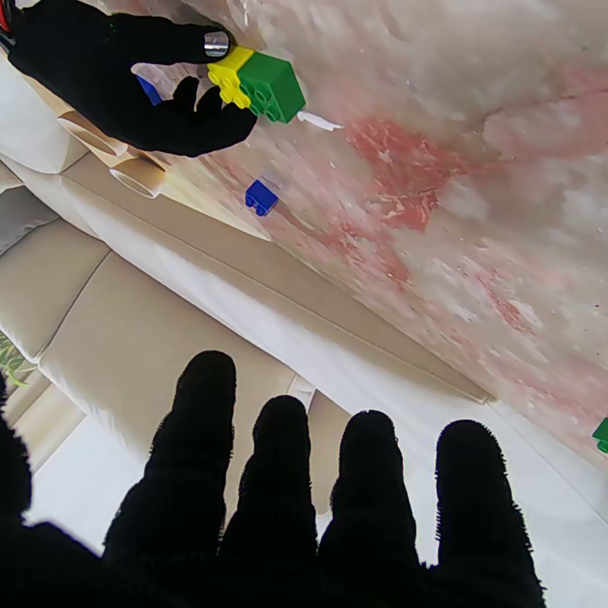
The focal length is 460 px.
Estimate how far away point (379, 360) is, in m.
0.569
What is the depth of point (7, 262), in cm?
77.5
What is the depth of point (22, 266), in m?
0.763
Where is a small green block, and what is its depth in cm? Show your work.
Location: (266, 74)
Edge pixels: (249, 96), (296, 78)
Size in pixels = sqrt((296 - 249)^2 + (96 - 78)^2) = 50 px
Physical size ≈ 3.1 cm
Distance = focal length * physical size / size in pixels = 460 * 3.1 / 50 = 28.5 cm
